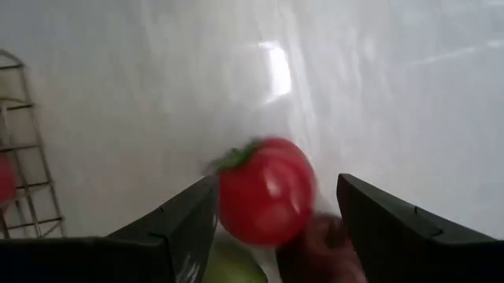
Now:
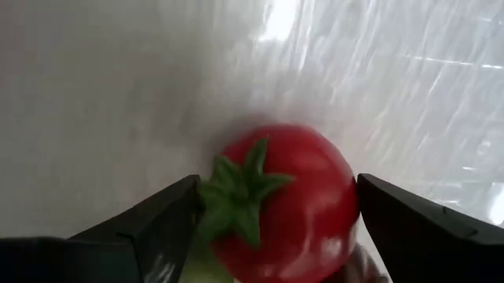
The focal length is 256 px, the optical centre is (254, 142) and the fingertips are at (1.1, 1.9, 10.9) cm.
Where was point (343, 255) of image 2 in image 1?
[305, 217]
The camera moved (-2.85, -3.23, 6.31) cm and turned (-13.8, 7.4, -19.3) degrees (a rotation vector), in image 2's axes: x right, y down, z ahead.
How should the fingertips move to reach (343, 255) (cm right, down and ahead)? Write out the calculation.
In image 1: (305, 217)
Lens distortion: small
Without the rotation = (305, 217) rotated by (13.8, -7.4, 19.3) degrees = (254, 160)
Shift in y = 160 - 255 = -95 px
Pixels from centre = 160 - 142 = 18 px
Depth = (focal length * move down - pixels from centre * move ahead) / shift = (256 * (-3.23) - 18 * 6.31) / (-95) = (-826.88 - 113.58) / (-95) = -940.46 / (-95) = 9.9 cm
Right of the camera = (x - centre x) * depth / focal length = (343 - 254) * 9.9 / 256 = 3.4 cm
Down from the camera = (y - centre y) * depth / focal length = (255 - 142) * 9.9 / 256 = 4.4 cm
Offset = (right, down, depth) - fingertips = (3.4, 4.4, 9.9) - (1.1, 1.9, 10.9) = (2.3, 2.5, -1.0) cm
Would closing now pinch that exact spot? no
